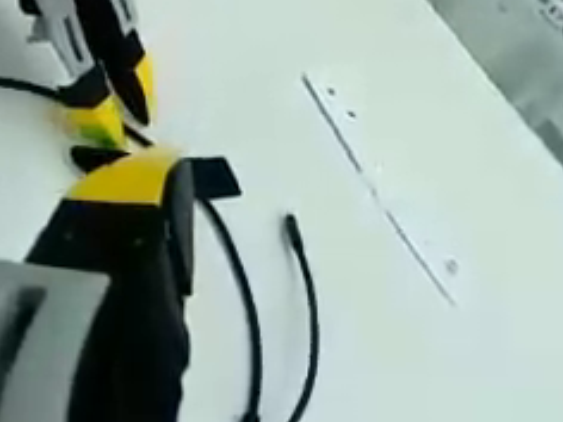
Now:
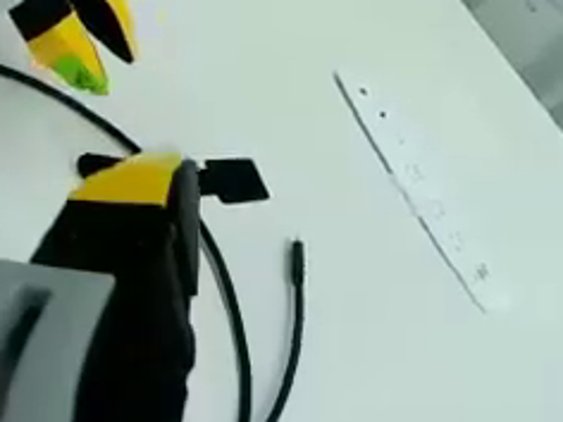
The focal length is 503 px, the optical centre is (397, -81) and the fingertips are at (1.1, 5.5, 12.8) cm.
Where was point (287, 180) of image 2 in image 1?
[258, 176]
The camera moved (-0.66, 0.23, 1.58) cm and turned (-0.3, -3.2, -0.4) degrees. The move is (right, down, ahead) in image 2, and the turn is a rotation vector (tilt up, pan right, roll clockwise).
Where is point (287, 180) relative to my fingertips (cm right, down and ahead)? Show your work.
Same point in image 1: (258, 176)
Lens distortion: too large to triangulate
Estimated depth ~ 33.6 cm
Right of the camera ~ -8.3 cm
Down from the camera ~ 19.6 cm
From the fingertips = (right, down, depth) - fingertips = (-8.3, 19.6, 33.6) - (1.1, 5.5, 12.8) = (-9.4, 14.1, 20.8) cm
Between the fingers? no
